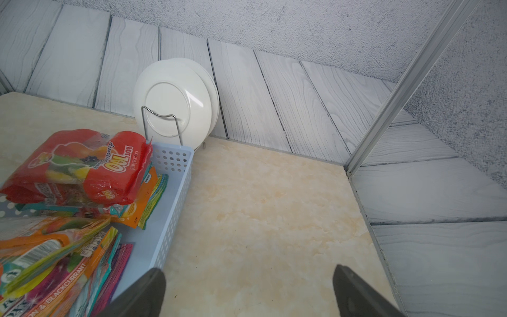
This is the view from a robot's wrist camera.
| distance from fingertips to the red bag at (x=82, y=167) | 0.30m |
